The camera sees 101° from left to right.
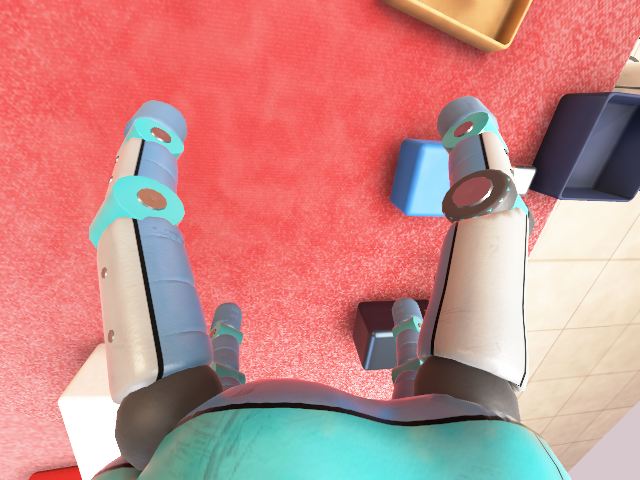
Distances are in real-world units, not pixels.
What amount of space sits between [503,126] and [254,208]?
361 millimetres

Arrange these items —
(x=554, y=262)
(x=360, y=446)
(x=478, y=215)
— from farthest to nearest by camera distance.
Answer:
(x=554, y=262)
(x=478, y=215)
(x=360, y=446)

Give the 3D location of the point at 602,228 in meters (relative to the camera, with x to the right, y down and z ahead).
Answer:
(1.667, -0.068, 1.560)

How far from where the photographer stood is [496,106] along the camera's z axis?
35.0 cm

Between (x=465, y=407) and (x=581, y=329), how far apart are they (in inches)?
111.94

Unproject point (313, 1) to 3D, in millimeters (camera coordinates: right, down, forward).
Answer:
(-7, -247, 273)

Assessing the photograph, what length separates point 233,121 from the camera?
0.312 m

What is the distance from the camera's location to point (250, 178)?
34.5cm

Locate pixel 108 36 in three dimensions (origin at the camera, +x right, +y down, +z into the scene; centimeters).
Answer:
(-21.0, -20.2, 26.2)

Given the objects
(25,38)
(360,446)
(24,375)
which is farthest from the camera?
(24,375)

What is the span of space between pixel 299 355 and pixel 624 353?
10.633 feet

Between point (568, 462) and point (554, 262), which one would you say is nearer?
point (554, 262)

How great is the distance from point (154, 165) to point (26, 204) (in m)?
0.403

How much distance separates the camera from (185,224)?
1.181ft

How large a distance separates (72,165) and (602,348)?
3.337m

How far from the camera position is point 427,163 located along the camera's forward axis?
30.9cm

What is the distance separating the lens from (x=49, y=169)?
306 mm

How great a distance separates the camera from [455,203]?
6.2 centimetres

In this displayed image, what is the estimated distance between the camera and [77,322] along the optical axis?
0.404 m

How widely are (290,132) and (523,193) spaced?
34.3cm

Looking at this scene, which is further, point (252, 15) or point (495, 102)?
point (495, 102)

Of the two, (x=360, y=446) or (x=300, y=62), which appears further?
(x=300, y=62)

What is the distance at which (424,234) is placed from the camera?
1.397ft
